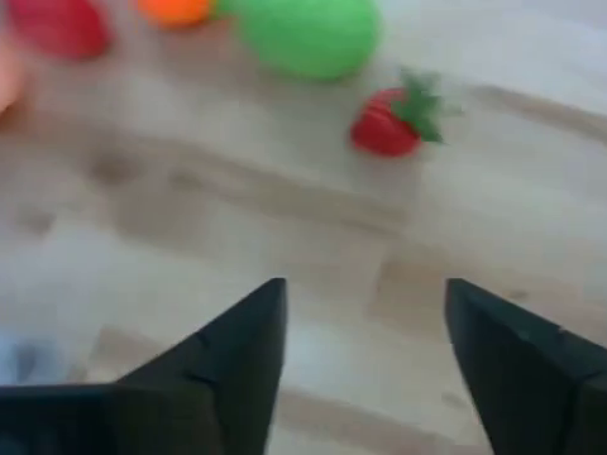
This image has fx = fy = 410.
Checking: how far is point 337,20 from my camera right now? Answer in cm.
17.6 cm
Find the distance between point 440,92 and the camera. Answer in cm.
20.6 cm
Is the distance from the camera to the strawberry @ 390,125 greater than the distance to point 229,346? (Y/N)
Y
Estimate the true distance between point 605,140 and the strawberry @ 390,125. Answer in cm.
11.1 cm
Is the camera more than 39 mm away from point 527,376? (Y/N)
Y
